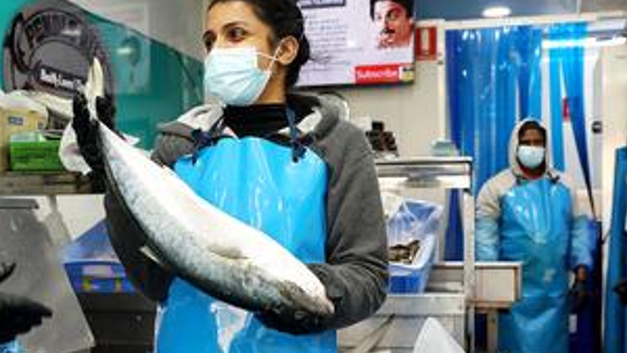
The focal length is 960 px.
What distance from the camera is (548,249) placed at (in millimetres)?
6282

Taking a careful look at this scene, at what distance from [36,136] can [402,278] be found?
1420mm

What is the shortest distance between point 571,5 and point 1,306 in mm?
7266

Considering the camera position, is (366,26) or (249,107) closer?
(249,107)

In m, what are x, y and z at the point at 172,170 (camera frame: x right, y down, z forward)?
(-0.27, -0.01, 1.82)

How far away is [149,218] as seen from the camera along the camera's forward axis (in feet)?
4.90

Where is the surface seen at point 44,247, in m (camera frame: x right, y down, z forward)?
(-0.77, 0.20, 2.70)

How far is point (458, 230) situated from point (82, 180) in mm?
3734

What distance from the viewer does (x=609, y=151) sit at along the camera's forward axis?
6.95m

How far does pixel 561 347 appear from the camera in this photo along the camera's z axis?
20.6 feet

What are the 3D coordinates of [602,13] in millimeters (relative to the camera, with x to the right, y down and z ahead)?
(2168, -1230, 7702)

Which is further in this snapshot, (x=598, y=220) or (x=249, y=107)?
(x=598, y=220)

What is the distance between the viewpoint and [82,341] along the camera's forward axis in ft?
9.05

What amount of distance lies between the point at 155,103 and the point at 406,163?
3.05m

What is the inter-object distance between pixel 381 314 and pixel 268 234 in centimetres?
139

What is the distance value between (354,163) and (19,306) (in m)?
0.73

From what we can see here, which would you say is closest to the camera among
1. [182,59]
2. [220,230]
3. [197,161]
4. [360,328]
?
[220,230]

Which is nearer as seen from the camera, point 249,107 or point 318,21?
point 249,107

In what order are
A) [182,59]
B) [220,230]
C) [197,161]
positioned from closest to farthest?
1. [220,230]
2. [197,161]
3. [182,59]

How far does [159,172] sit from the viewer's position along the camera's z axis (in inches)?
61.5

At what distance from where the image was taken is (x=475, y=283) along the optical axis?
4.48 meters

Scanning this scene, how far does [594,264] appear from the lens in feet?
21.9

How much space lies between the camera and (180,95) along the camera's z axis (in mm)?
6749
